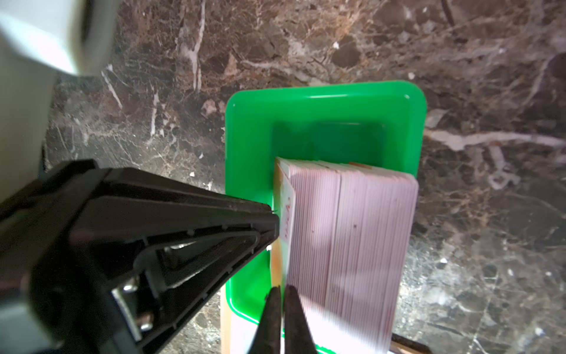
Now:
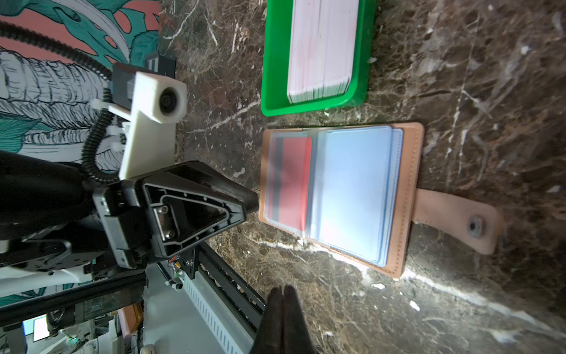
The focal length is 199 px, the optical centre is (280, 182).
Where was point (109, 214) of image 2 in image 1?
moved
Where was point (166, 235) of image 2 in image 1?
moved
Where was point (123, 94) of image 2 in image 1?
moved
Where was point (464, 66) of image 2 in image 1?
[478, 317]
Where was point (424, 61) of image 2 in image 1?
[435, 290]
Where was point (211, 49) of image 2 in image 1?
[110, 106]
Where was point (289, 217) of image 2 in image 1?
out of view
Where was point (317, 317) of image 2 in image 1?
out of view
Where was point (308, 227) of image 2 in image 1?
out of view
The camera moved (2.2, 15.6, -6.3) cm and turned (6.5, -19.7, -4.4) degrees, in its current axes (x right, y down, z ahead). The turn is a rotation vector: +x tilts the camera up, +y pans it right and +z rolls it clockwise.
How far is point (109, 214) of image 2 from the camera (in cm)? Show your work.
Same point in image 1: it moved, so can't triangulate
Estimated depth: about 13.3 cm
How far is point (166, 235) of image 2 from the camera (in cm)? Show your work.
Same point in image 1: it moved, so can't triangulate
Estimated depth: about 14.4 cm
